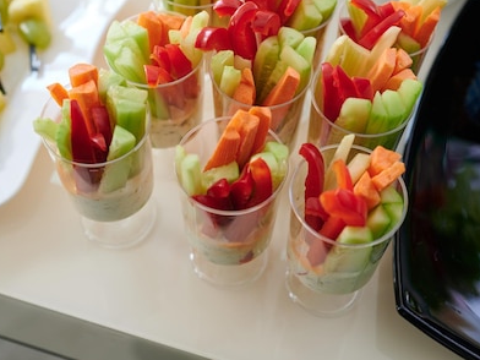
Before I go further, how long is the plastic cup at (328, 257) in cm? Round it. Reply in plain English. The true length of the plastic cup at (328, 257), not its pixel size, is 8 cm.
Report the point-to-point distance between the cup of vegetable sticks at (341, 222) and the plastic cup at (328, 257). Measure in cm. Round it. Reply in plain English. The straight-line distance between the cup of vegetable sticks at (341, 222) and the plastic cup at (328, 257) is 2 cm.
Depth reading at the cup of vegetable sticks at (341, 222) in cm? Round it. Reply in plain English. The cup of vegetable sticks at (341, 222) sits 49 cm from the camera.
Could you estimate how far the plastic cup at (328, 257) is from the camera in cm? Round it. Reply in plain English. The distance between the lens and the plastic cup at (328, 257) is 50 cm.
